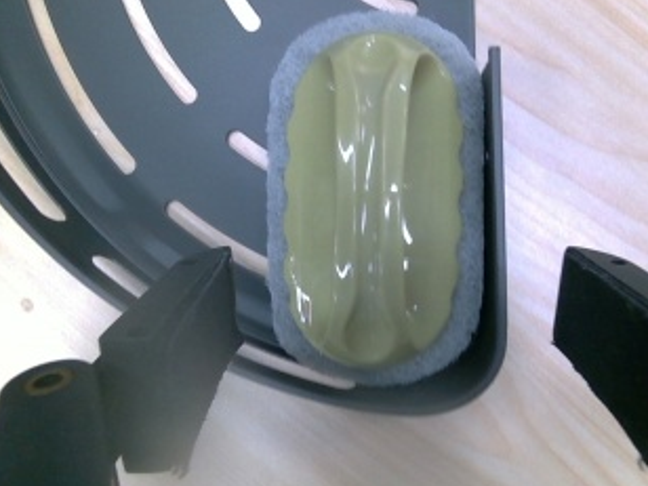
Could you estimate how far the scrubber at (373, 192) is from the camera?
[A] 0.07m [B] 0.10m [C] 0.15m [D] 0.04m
[C] 0.15m
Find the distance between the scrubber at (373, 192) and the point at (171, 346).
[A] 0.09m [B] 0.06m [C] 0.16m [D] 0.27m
[A] 0.09m
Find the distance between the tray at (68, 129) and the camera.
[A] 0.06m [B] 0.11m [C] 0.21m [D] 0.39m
[C] 0.21m
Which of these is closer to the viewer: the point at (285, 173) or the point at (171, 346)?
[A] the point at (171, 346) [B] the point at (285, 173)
[A] the point at (171, 346)
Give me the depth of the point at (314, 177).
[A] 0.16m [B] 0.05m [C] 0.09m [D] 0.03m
[A] 0.16m
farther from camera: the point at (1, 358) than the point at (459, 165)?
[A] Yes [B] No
[A] Yes
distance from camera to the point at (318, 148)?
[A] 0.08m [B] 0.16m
[B] 0.16m
